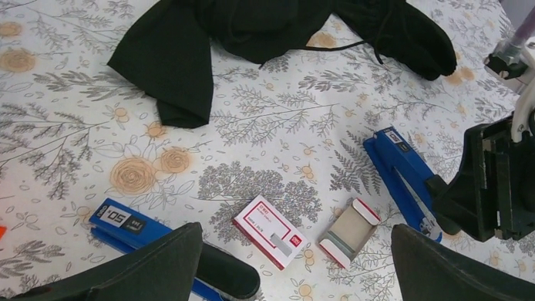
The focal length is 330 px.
Depth to the blue stapler at (403,170), please.
(1) 182mm
(2) 382mm
(3) 86mm
Answer:
2
quick check: the blue stapler at (403,170) left or right of the tool tip
(1) right
(2) left
Answer:
1
